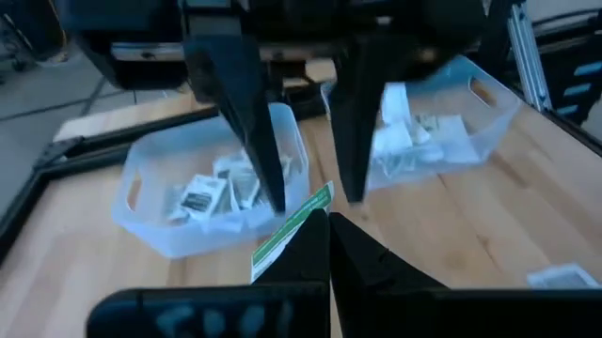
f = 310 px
Prompt: Between the point at (414, 193) and the point at (123, 98), how far is it? Answer in m.
Response: 2.722

Prompt: What's the distance from my viewpoint to the point at (123, 98)? Answer in m.
Response: 2.465

Prompt: From where the camera sits, does the point at (231, 253) lie nearer than the point at (33, 130)? True or false?
Response: True

Prompt: Is the point at (414, 193) or the point at (449, 248) the nearer one?
Response: point at (449, 248)

Prompt: What's the distance from my viewpoint to the point at (210, 115)? Answer in m.
Response: 0.522

Prompt: Need depth of the point at (527, 178) from the camera. Answer in m.
Response: 0.342

